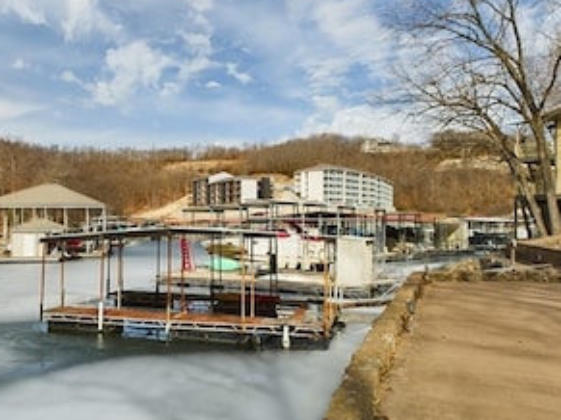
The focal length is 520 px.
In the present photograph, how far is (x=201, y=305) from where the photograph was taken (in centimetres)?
1379

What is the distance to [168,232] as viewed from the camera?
9872 millimetres

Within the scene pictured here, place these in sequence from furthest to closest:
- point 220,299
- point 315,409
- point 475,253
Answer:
1. point 475,253
2. point 220,299
3. point 315,409

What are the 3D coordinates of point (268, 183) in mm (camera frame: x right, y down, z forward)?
(-1596, -2438, 52362)

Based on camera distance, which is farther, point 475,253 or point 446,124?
point 475,253

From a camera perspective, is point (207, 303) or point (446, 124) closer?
point (207, 303)

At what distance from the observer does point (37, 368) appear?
304 inches

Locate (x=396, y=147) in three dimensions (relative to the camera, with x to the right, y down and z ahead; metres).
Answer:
(15.56, -8.74, 80.48)

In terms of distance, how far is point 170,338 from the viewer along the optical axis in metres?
10.3

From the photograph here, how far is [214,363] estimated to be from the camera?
8.62 metres

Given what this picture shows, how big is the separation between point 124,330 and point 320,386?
16.6ft

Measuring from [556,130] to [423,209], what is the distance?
46685 millimetres

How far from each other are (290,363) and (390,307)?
184cm

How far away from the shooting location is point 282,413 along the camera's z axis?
6148 mm

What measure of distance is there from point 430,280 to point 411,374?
8553 mm

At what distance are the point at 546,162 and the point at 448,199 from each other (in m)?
50.4

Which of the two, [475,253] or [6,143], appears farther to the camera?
[6,143]

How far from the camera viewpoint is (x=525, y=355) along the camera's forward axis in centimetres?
608

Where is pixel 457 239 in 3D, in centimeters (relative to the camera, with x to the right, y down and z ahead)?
(1256, 237, 4219)

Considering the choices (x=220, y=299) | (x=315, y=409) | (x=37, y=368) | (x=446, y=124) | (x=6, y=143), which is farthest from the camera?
(x=6, y=143)

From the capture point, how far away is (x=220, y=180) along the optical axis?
57951 millimetres

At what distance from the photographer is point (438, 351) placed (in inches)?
241

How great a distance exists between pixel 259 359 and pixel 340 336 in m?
2.34
